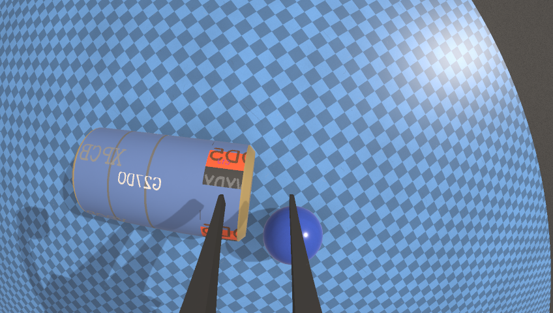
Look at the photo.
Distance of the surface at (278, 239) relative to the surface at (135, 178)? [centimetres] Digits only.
10.1
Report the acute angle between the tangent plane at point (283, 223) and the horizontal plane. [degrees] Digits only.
52
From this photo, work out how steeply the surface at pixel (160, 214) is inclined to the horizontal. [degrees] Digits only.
22
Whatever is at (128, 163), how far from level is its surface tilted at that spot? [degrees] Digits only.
28
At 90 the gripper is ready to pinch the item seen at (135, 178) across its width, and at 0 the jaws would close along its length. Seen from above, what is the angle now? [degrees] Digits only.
8
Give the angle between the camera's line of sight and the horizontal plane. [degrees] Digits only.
83
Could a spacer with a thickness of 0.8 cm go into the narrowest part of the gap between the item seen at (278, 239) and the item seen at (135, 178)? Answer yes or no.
Yes.
